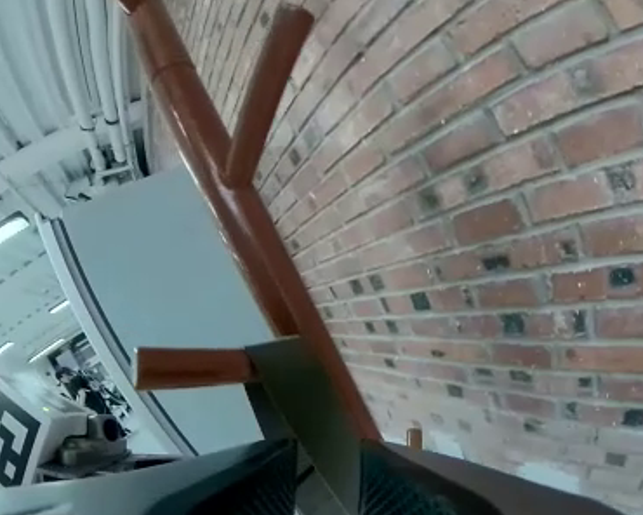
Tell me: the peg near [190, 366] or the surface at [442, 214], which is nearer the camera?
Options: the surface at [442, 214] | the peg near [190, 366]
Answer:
the peg near [190, 366]
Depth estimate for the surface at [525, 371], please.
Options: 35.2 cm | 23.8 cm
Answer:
35.2 cm
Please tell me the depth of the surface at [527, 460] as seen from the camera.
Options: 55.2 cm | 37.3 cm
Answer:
37.3 cm
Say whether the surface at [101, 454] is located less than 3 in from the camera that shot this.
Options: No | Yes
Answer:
No
